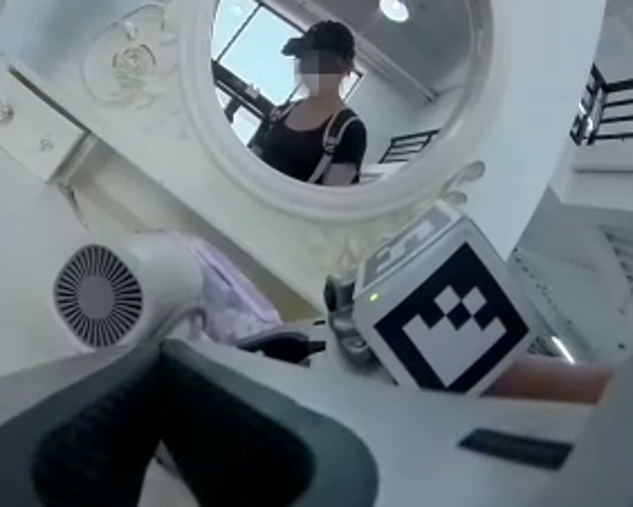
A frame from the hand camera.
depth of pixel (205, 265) 29.3 cm
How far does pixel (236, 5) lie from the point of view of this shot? 44.0 cm
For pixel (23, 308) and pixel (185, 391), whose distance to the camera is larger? Pixel (23, 308)
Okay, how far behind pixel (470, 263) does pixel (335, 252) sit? 40.4 cm
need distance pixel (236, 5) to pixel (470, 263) 51.4 cm
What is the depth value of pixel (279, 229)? 52.1 cm
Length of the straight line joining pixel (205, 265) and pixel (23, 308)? 16.1 cm
